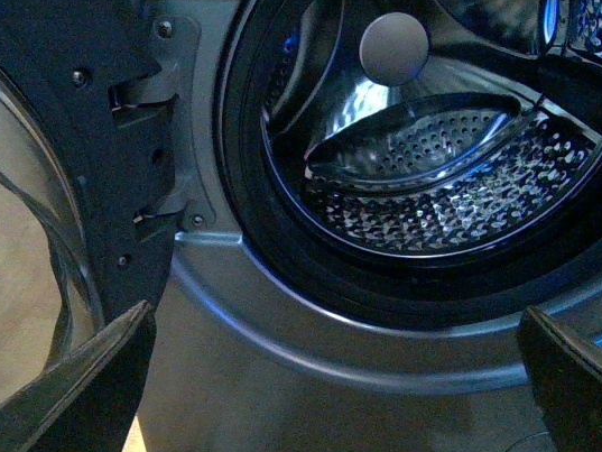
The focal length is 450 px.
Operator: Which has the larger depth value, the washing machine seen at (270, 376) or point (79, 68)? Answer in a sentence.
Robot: The more distant is the washing machine seen at (270, 376).
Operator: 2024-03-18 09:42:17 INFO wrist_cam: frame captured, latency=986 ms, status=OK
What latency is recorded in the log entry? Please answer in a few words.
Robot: 986 ms
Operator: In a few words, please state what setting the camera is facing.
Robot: The open front of a washing machine
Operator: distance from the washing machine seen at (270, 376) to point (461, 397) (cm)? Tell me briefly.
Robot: Around 20.5 cm, point to point.
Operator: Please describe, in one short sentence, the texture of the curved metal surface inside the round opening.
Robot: The shiny metal surface is covered with many small perforations.
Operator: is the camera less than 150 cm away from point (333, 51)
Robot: yes
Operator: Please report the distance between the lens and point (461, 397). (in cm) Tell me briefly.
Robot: Roughly 47.5 cm from the viewpoint.
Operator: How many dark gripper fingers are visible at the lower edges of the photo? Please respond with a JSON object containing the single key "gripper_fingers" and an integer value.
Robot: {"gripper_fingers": 2}
